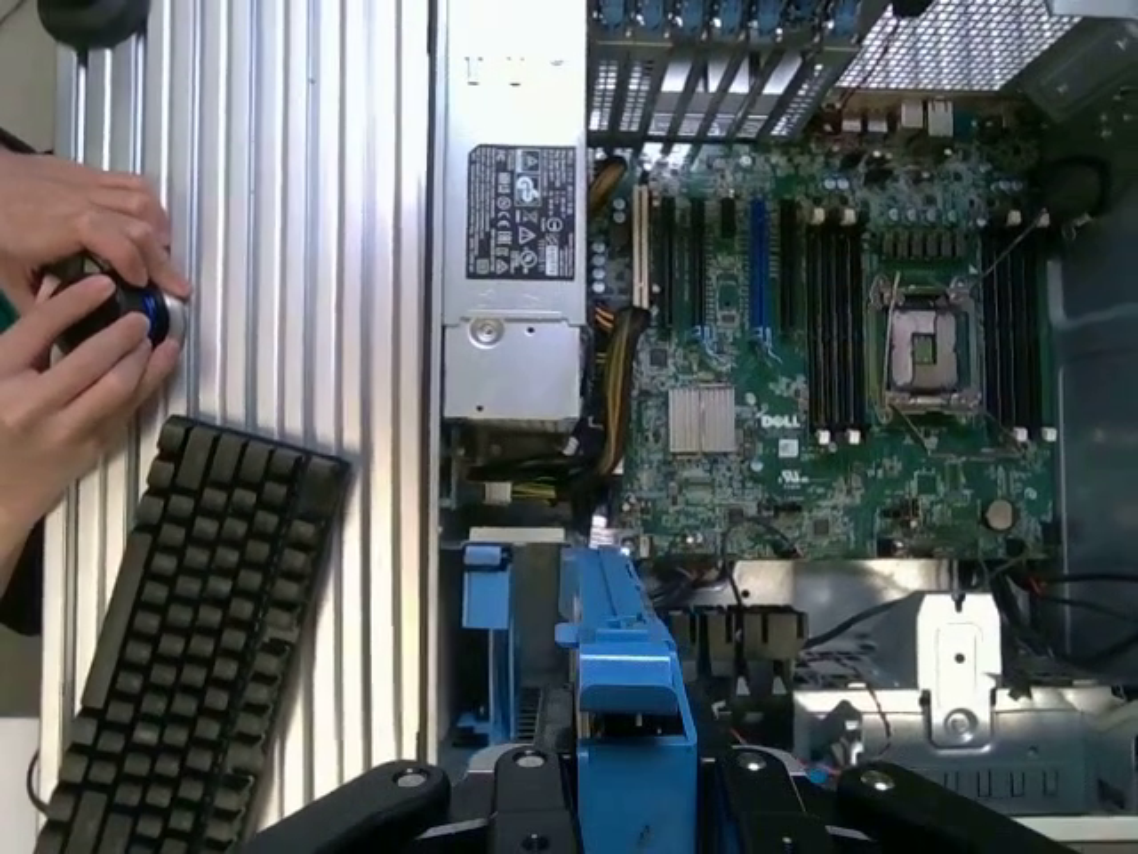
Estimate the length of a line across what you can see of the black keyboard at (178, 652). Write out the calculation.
Real span ≈ 12.2 cm
Endpoints: (101, 630), (284, 684)
Apparent span = sqrt((284 - 101)^2 + (684 - 630)^2) = 191 px
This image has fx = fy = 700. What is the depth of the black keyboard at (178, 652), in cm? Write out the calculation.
Distance from the camera = focal length * real span / apparent span = 700 * 12.2 / 191 = 44.7 cm
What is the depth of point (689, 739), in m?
0.105
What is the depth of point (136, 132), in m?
0.501
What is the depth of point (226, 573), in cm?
44.9
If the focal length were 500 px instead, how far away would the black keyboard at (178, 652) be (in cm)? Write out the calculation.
Distance from the camera = focal length * real span / apparent span = 500 * 12.2 / 191 = 31.9 cm
